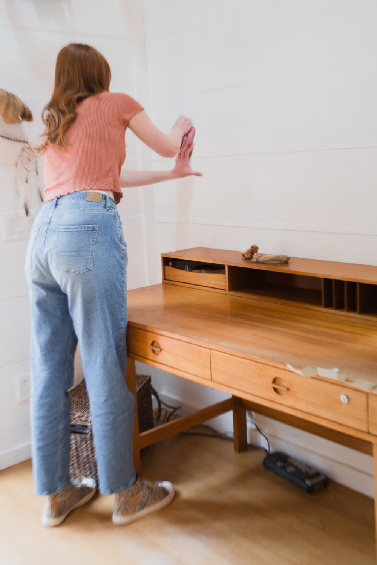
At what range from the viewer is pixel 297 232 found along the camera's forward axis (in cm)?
183

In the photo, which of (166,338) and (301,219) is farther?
(301,219)

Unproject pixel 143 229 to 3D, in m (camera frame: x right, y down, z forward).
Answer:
(-0.23, -0.27, 2.44)

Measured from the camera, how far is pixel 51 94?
2051mm

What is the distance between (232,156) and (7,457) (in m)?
1.62

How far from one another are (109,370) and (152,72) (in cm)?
153

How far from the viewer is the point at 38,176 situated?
2035 millimetres

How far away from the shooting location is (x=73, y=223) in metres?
1.37

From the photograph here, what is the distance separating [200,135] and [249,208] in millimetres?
420

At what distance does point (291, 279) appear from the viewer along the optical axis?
182 centimetres

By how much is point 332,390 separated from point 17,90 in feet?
5.64

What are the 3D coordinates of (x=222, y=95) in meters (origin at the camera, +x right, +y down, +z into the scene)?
(0.15, -0.79, 1.98)

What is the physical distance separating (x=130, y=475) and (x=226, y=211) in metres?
1.14

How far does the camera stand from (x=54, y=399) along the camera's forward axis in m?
1.57

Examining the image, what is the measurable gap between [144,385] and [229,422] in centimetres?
44

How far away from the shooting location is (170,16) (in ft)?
7.06

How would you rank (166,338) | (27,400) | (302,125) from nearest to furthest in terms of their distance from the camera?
(166,338) → (302,125) → (27,400)

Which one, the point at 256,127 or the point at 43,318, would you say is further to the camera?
the point at 256,127

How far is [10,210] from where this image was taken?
77.5 inches

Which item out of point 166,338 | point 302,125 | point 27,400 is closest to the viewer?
point 166,338

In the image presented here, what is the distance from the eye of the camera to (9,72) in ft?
6.32

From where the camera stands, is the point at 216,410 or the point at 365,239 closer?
the point at 365,239

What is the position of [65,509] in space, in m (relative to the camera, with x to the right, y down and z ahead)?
(-0.44, 0.81, 1.67)
